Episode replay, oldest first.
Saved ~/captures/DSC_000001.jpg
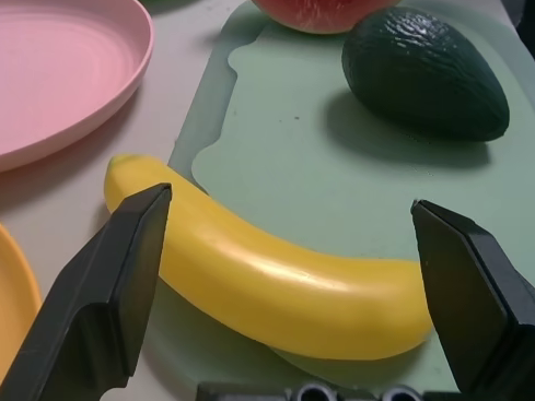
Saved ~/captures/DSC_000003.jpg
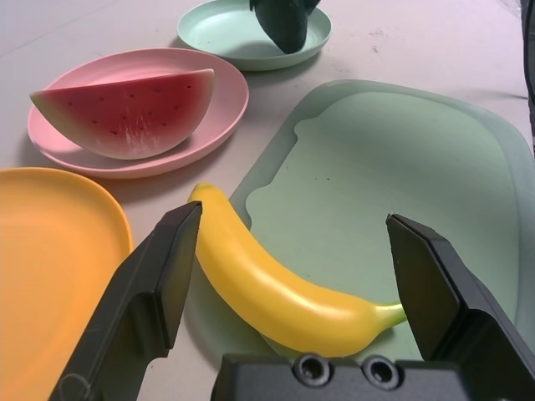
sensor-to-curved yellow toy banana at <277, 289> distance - 172 mm.
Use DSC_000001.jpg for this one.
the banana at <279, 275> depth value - 148 mm.
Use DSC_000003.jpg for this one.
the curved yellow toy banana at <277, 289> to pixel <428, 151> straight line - 206 mm.
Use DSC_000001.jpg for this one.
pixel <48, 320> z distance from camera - 74 mm.
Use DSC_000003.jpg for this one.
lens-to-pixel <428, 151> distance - 294 mm.
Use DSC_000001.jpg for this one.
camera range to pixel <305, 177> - 223 mm.
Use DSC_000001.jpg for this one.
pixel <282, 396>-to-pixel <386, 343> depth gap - 86 mm.
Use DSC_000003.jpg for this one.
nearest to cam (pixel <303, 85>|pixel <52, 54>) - Pixel <303, 85>.
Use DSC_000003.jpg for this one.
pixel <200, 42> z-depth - 448 mm.
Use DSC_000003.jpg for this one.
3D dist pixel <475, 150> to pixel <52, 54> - 522 mm.
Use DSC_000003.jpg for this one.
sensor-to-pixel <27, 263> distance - 224 mm.
